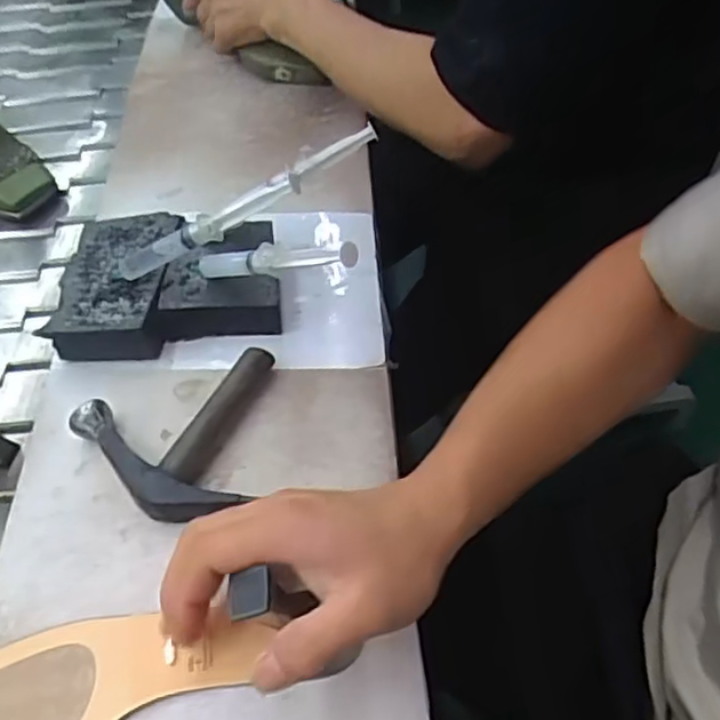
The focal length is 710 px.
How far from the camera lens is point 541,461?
417mm

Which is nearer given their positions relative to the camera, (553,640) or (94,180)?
(553,640)

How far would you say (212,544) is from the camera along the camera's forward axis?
0.350 m

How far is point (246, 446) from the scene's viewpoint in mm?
475

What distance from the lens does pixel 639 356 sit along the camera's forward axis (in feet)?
1.401

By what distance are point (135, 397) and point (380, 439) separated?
0.179m

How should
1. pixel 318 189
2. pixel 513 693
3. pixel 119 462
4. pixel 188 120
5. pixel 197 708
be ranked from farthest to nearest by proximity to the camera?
pixel 188 120
pixel 318 189
pixel 513 693
pixel 119 462
pixel 197 708

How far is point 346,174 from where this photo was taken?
626 millimetres

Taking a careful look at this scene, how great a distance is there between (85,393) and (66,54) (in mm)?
649

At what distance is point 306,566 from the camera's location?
13.52 inches

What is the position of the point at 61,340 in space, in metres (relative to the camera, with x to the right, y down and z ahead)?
(-0.214, -0.014, 0.508)

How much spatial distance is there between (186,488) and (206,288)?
16.0 centimetres

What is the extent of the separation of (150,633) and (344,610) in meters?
0.133

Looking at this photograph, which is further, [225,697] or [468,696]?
[468,696]

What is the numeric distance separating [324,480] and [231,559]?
117 mm

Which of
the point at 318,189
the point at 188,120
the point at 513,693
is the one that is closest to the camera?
the point at 513,693

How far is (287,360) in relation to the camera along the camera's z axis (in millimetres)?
549

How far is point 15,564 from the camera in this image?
43.0 cm

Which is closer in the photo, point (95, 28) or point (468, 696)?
point (468, 696)

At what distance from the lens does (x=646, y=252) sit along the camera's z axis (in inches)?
16.92

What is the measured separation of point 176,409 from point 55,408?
0.290 ft

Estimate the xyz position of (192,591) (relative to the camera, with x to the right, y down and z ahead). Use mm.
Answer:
(-81, 112, 344)

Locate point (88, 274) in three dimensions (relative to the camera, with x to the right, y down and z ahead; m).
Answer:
(-0.208, -0.065, 0.545)
